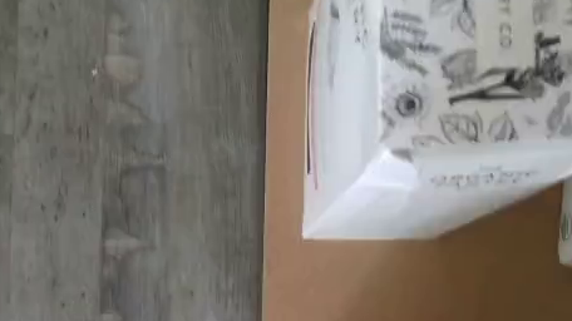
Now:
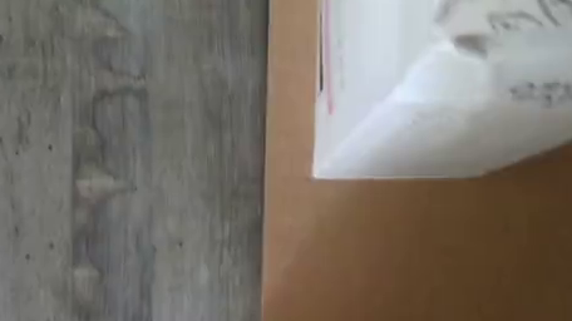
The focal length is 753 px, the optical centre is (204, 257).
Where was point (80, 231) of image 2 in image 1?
[108, 283]
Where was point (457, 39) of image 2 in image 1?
[393, 151]
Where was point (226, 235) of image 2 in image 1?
[229, 287]
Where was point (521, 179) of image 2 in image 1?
[466, 242]
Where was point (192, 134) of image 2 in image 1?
[201, 204]
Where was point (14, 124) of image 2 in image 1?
[54, 195]
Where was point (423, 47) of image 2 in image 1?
[374, 153]
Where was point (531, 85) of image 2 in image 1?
[444, 177]
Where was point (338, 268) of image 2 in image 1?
[322, 312]
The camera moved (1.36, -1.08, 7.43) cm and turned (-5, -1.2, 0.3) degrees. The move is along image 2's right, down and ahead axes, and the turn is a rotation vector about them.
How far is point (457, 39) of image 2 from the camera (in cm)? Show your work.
Same point in image 1: (393, 151)
Lens distortion: small
With the camera's turn undone = (393, 151) rotated by (5, 1.2, -0.3) degrees = (412, 81)
Parallax in x = 412 - 457 = -45 px
Pixels from centre = 412 - 204 = 208 px
Depth = (focal length * move right - pixels from centre * move ahead) / parallax = (753 * 1.36 - 208 * 7.43) / (-45) = (1024.08 - 1545.44) / (-45) = -521.36 / (-45) = 11.6 cm
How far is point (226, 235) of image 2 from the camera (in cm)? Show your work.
Same point in image 1: (229, 287)
Lens distortion: small
With the camera's turn undone = (229, 287) rotated by (5, 1.2, -0.3) degrees = (245, 221)
Parallax in x = 245 - 226 = 19 px
Pixels from centre = 245 - 204 = 41 px
Depth = (focal length * move right - pixels from centre * move ahead) / parallax = (753 * 1.36 - 41 * 7.43) / 19 = (1024.08 - 304.63) / 19 = 719.45 / 19 = 37.9 cm
